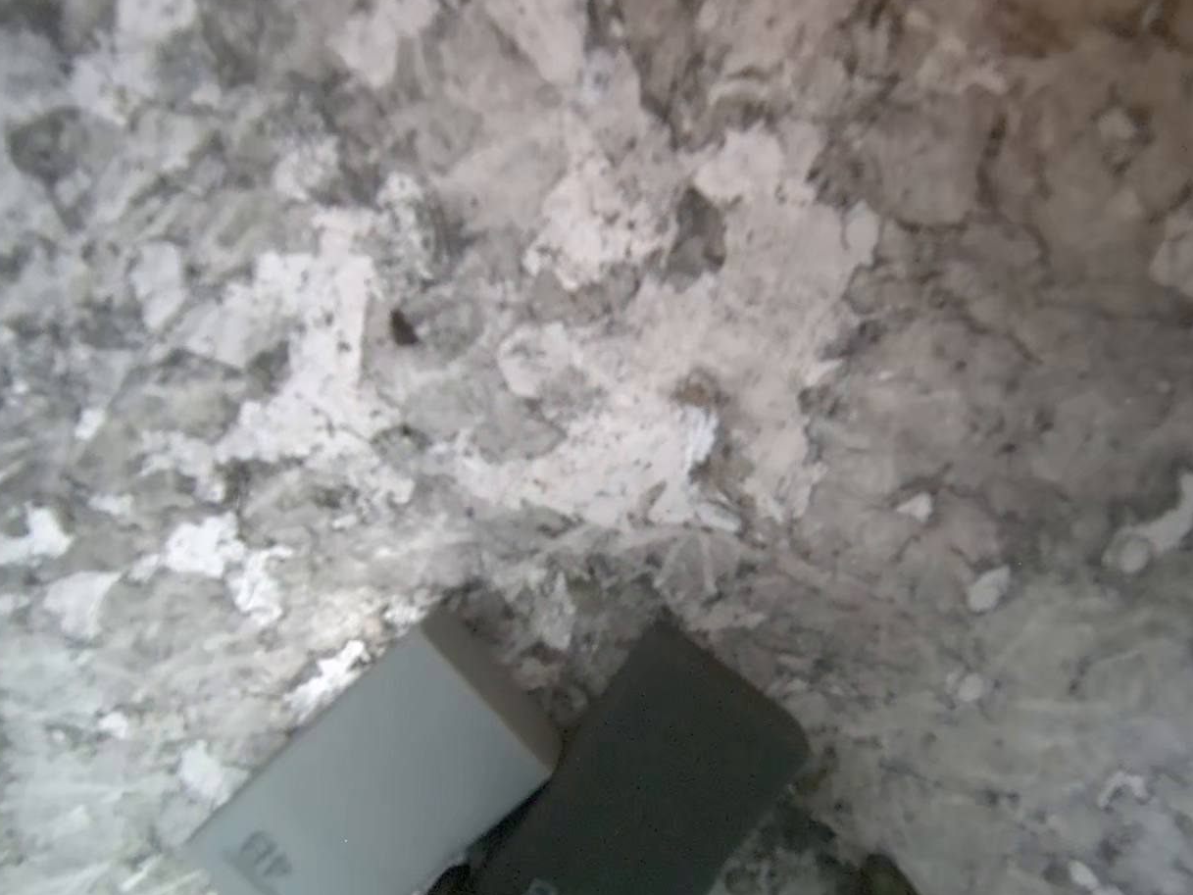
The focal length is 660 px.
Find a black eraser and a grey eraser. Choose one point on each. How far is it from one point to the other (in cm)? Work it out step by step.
Black eraser: at (683, 756), depth ≈ 8.4 cm
Grey eraser: at (428, 752), depth ≈ 8.5 cm
Gap in the image plane ≈ 3.3 cm
Depth gap = 8.5 - 8.4 = 0.1 cm
Total distance = sqrt(gap in the image plane^2 + depth gap^2) = sqrt(3.3^2 + 0.1^2) = 3.3 cm
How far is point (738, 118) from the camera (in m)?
0.08
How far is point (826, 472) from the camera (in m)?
0.09
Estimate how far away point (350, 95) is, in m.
0.08
